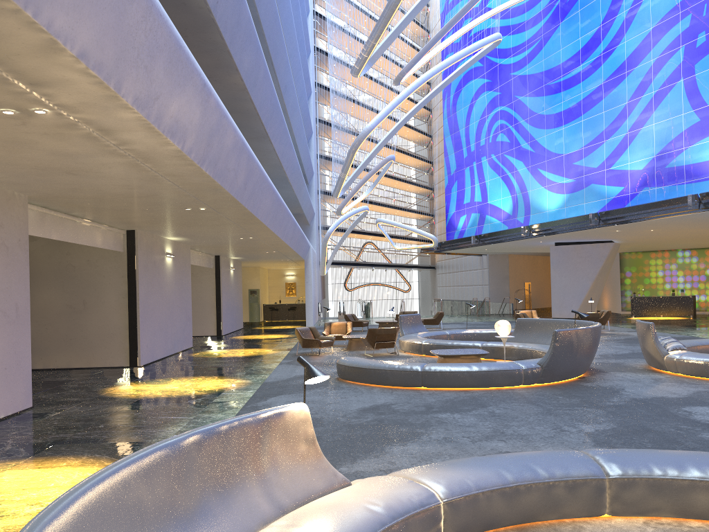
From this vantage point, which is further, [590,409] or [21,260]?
[21,260]

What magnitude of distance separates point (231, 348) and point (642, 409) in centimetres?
1388

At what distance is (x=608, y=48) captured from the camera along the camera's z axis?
87.3 ft

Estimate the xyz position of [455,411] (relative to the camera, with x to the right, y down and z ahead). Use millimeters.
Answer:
(1440, 1773, 8769)

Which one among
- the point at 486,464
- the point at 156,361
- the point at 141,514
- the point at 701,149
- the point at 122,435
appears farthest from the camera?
the point at 701,149

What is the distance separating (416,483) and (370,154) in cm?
2514

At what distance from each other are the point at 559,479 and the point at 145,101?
4806mm

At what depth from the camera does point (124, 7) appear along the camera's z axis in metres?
4.65

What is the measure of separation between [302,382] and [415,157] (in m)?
47.8

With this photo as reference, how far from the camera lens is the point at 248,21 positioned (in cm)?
1095

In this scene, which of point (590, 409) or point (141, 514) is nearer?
point (141, 514)

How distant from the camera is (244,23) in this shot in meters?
10.8

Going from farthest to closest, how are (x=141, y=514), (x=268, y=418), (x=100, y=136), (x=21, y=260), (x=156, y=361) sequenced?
1. (x=156, y=361)
2. (x=21, y=260)
3. (x=100, y=136)
4. (x=268, y=418)
5. (x=141, y=514)

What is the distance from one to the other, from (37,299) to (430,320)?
52.1ft

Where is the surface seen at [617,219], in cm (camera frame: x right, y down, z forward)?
(1087, -279, 2533)

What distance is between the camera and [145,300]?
15.9 m

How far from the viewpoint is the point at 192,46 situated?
1229cm

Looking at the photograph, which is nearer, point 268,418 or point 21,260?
point 268,418

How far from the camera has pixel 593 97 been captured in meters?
27.6

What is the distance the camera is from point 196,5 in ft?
34.7

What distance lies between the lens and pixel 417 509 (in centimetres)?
392

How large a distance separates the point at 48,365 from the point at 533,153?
25.4 meters

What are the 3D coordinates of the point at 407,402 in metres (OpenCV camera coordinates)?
(0.83, 1.79, 9.57)
